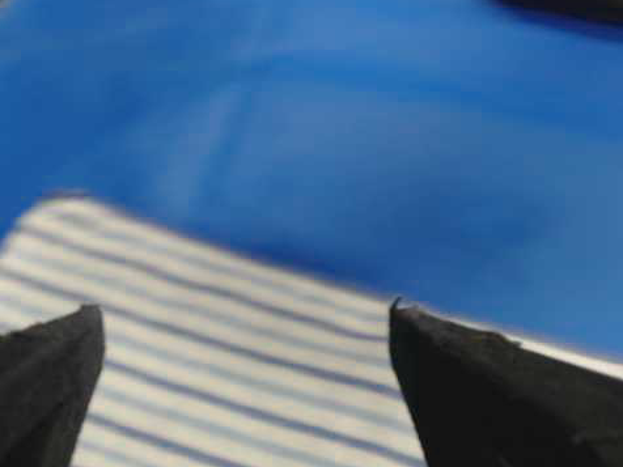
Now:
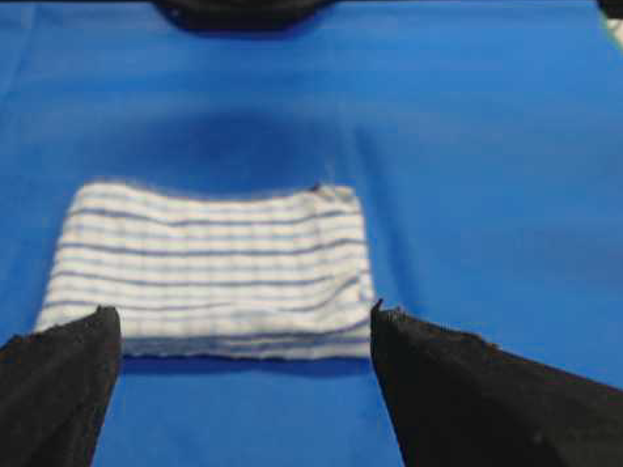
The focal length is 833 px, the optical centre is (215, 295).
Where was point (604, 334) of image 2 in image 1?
out of view
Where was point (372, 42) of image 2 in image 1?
out of view
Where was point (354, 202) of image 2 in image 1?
out of view
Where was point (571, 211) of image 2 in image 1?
out of view
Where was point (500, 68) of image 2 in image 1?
out of view
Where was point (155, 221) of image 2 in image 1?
hidden
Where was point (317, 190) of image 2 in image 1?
out of view
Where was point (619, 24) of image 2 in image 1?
out of view
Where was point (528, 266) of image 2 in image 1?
out of view
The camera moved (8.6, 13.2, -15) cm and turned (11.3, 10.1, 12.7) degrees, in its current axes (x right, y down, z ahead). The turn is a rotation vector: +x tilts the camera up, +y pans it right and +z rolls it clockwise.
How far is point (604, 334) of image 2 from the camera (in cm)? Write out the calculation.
Match in image 1: out of view, so can't triangulate
Depth by eye ~ 45.6 cm
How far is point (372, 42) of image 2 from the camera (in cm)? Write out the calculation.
Match in image 1: out of view, so can't triangulate
Depth by eye ~ 73.7 cm
